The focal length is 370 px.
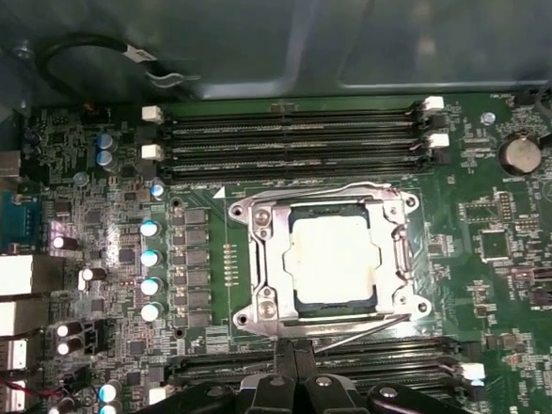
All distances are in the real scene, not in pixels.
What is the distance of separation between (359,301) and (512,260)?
0.09m

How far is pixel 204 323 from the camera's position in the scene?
183mm

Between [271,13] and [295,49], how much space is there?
28mm

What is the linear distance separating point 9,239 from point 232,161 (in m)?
0.12

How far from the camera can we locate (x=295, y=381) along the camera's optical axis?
0.382ft

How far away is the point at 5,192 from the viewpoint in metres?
0.18

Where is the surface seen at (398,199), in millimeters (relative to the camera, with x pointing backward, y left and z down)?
(-202, -66, -4)

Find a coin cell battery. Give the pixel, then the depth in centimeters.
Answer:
(520, 151), 21.0 centimeters

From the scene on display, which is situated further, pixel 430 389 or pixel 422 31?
pixel 430 389

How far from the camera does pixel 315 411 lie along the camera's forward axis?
0.307 ft

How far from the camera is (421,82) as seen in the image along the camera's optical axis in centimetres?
20.9

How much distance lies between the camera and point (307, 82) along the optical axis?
200 mm

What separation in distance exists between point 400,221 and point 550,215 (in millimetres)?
91

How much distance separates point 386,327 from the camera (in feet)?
0.64

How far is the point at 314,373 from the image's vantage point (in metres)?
0.12

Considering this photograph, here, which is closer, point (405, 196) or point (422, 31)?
point (422, 31)

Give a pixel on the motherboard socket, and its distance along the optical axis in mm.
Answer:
[332,262], 190 mm

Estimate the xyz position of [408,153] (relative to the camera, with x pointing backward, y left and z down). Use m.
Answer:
(-0.206, -0.073, -0.029)
